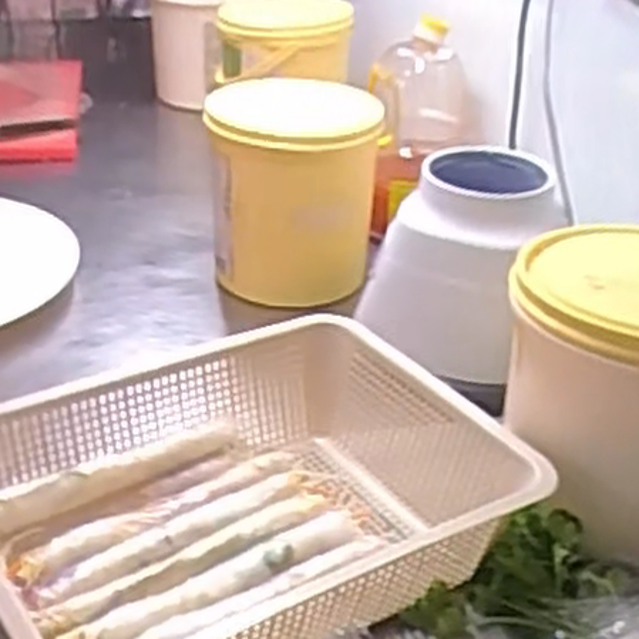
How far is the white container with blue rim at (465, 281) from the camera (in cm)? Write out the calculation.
Edges: (519, 150), (436, 375)
Physical size ≈ 21.2 cm
Apparent size = sqrt((519 - 436)^2 + (375 - 150)^2) = 240 px
Focal length ≈ 1040 px
Distance from the camera = focal length * physical size / apparent size = 1040 * 21.2 / 240 = 91.9 cm
